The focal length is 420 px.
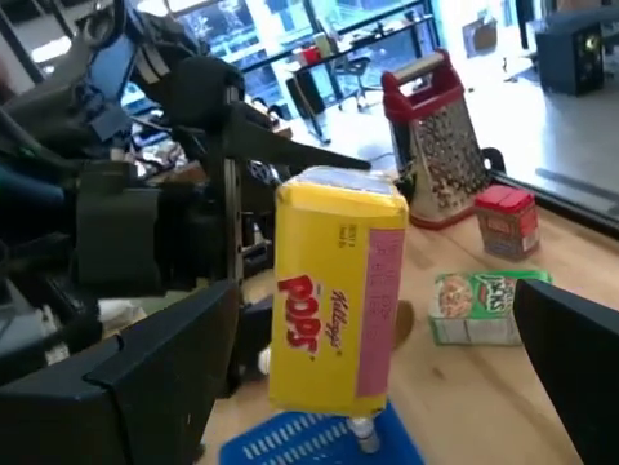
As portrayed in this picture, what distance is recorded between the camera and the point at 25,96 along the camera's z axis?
0.296 metres

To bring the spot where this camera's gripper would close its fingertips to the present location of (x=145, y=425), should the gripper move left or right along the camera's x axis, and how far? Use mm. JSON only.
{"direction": "left", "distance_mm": 47}

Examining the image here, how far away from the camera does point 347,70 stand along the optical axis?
4.363 metres

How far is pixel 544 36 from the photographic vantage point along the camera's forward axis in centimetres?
300.3

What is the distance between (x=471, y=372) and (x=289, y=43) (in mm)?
4331

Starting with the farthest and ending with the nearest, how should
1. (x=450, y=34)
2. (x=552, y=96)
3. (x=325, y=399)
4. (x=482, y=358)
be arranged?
(x=450, y=34) > (x=552, y=96) > (x=482, y=358) > (x=325, y=399)

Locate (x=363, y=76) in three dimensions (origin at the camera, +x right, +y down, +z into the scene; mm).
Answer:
(574, -1654, 4421)

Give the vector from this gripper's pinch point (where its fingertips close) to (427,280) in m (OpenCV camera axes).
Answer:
(0.139, 0.048, 0.449)

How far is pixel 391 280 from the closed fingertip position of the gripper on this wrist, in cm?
1.3

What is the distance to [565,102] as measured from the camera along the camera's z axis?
2.949 metres

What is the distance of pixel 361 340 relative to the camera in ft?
0.403

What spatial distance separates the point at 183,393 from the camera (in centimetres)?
8.1

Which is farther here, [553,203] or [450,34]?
[450,34]

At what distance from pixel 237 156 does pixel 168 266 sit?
0.068 metres

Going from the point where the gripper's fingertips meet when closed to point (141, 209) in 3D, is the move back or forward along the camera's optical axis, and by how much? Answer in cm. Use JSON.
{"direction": "forward", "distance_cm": 8.1}

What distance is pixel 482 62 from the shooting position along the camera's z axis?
169.17 inches

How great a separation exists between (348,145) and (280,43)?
4.469 ft

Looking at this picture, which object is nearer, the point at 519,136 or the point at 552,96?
the point at 519,136

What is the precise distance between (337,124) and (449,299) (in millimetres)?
4109

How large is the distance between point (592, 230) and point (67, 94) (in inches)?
22.55

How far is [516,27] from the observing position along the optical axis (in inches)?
162.59

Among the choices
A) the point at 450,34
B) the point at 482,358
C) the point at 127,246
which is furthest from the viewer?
the point at 450,34

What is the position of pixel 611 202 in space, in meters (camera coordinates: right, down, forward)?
(1.444, -0.144, 1.868)

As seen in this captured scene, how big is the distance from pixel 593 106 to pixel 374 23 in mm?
2346

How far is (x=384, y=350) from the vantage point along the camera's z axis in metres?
0.125

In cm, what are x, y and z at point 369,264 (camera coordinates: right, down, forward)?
(1.7, 0.9, 11.7)

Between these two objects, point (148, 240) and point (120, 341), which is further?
point (148, 240)
